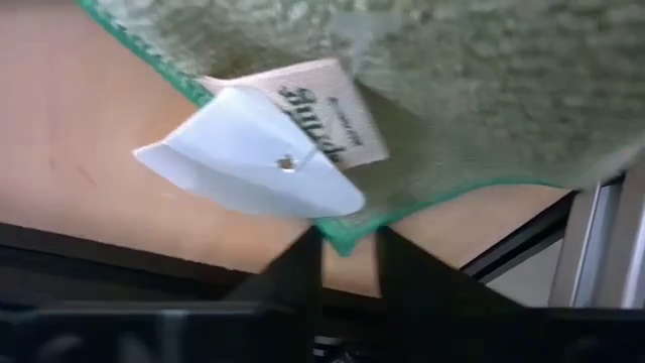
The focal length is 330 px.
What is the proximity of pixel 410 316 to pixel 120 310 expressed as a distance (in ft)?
0.195

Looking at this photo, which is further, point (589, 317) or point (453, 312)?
point (453, 312)

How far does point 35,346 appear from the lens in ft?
0.111

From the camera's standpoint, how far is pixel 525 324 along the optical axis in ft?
0.129

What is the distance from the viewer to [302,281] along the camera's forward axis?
0.067 m

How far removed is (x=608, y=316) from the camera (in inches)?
1.37

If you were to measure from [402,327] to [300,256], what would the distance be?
1.19 inches

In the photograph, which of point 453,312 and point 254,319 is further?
point 453,312

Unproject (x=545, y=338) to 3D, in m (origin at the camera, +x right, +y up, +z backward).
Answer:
(0.025, -0.017, -0.037)

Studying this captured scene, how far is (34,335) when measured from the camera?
3.3 cm

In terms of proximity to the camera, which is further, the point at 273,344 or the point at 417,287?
the point at 417,287

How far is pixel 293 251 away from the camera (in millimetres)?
81

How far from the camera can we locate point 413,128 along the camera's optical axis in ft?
0.280

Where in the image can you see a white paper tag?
(252, 165)

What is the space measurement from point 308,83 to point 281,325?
0.049 meters

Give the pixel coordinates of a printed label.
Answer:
(328, 106)

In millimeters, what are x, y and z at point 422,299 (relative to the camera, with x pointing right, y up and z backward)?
(20, -24, -68)

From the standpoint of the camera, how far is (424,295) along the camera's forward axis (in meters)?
0.067
